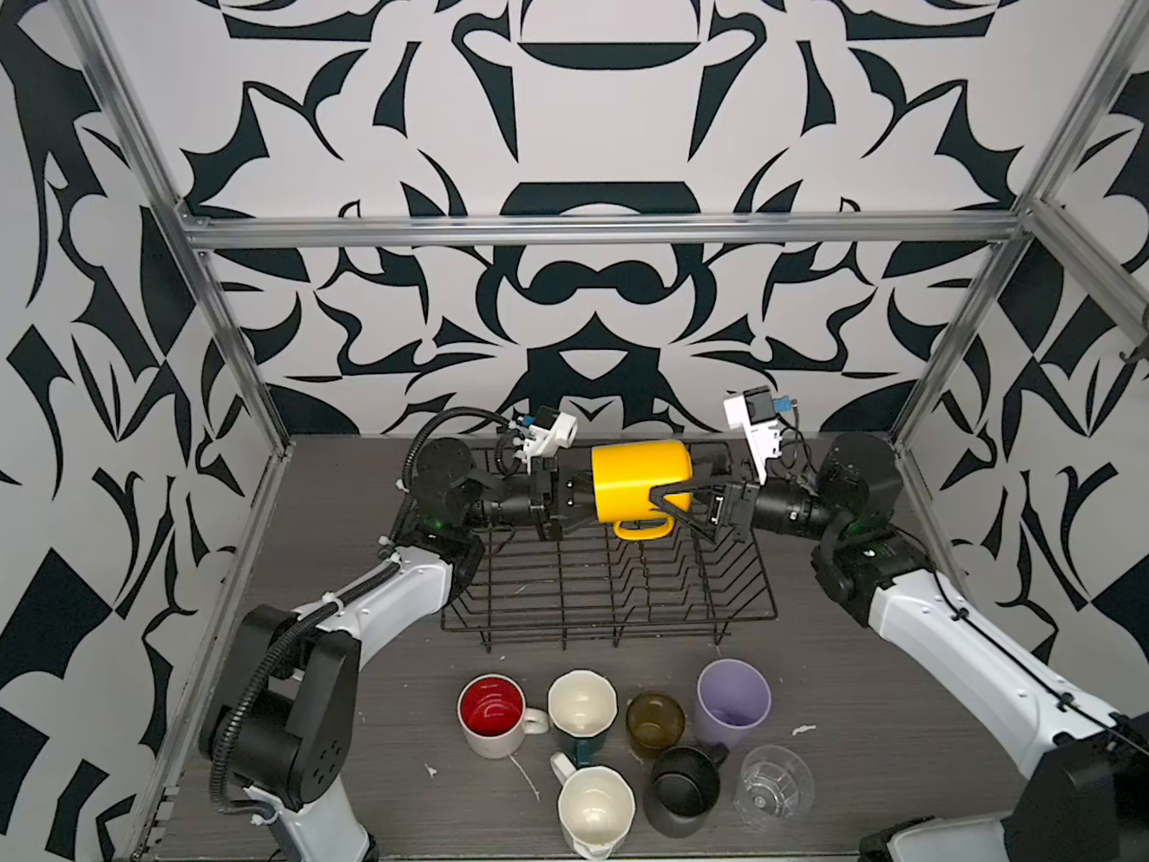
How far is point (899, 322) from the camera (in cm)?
109.7
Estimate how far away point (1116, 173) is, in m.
0.803
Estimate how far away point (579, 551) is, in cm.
105.5
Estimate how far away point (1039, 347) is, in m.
0.928
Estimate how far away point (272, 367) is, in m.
1.148
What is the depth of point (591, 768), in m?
0.750
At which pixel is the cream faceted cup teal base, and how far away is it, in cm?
(583, 708), 87.8 cm
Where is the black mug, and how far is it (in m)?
(679, 796), 0.829 m
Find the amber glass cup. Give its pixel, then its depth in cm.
(655, 724), 87.6 cm
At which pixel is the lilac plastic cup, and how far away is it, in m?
(732, 693), 0.814 m
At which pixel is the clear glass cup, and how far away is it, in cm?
(776, 786), 83.2 cm
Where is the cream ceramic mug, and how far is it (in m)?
(596, 805), 0.811 m
